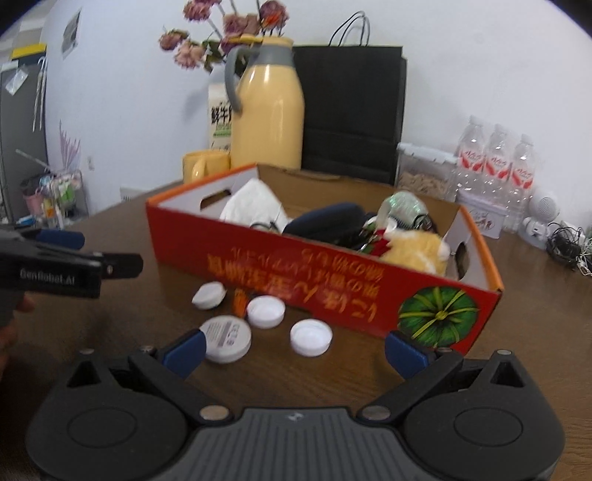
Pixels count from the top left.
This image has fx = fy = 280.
Guess how far the surface at (259,286) is from the lens. I need it in cm.
Answer:
23.1
what depth is the surface at (111,335) at
I need it in cm.
Answer:
18.6
At what distance from the camera does the surface at (290,379) appear (cm)?
Answer:
17.2
Is the surface at (508,118) further away from the camera than the surface at (490,282)? Write 1 for yes and 0 for no.
Answer:
1
is the surface at (235,383) closer than 8.5 cm to the camera
Write 1 for yes and 0 for no.
Answer:
0
i need the depth for the surface at (263,319)
I need it in cm.
Answer:
20.9
